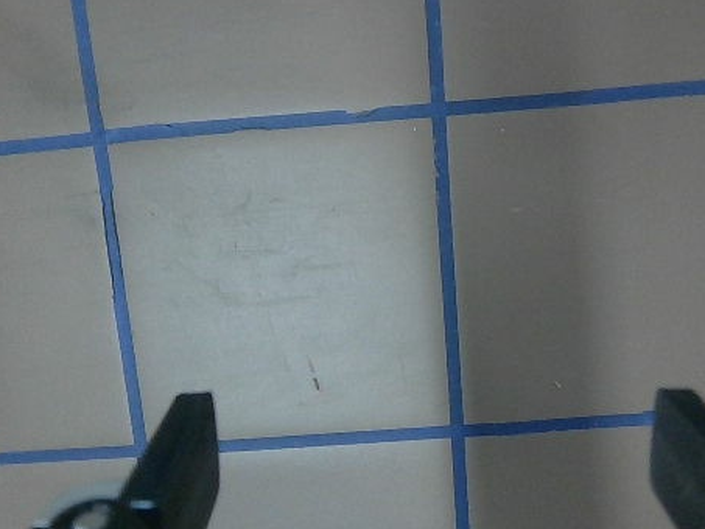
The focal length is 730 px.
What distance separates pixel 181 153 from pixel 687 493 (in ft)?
1.464

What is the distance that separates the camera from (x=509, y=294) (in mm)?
526

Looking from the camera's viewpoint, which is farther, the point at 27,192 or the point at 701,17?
the point at 27,192

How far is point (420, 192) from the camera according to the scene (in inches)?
20.20

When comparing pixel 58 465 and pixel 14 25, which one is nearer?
pixel 14 25

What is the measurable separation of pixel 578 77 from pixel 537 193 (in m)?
0.085

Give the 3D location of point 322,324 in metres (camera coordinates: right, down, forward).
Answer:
(-0.022, 0.044, 0.540)

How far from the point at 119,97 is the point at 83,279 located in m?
0.136

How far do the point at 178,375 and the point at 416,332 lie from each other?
0.181 metres

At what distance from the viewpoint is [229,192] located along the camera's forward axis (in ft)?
1.713

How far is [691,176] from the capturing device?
499 millimetres

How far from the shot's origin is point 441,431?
553mm

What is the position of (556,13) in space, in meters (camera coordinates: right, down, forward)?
(0.138, -0.170, 0.480)

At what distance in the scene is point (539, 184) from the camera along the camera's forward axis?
0.507m

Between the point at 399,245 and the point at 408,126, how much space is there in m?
0.085

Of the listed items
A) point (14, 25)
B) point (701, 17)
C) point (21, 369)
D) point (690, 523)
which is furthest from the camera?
point (21, 369)

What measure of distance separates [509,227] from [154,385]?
0.946 ft

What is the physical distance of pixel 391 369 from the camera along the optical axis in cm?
54.4

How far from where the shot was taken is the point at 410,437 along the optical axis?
21.85 inches

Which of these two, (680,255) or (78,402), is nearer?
(680,255)

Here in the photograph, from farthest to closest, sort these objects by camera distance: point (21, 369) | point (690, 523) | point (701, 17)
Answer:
1. point (21, 369)
2. point (701, 17)
3. point (690, 523)

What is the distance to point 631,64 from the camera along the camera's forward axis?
484 mm

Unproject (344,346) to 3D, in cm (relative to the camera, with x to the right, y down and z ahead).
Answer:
(-0.6, 6.0, 54.2)
